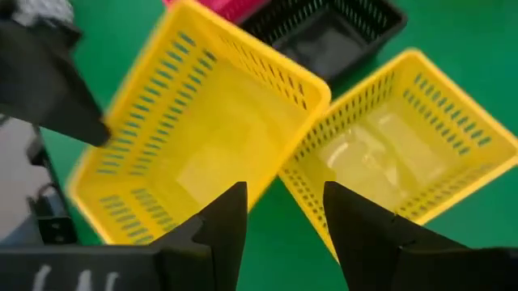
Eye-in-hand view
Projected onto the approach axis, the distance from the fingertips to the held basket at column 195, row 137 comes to 100 mm.
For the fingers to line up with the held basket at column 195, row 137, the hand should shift 62 mm to the left.
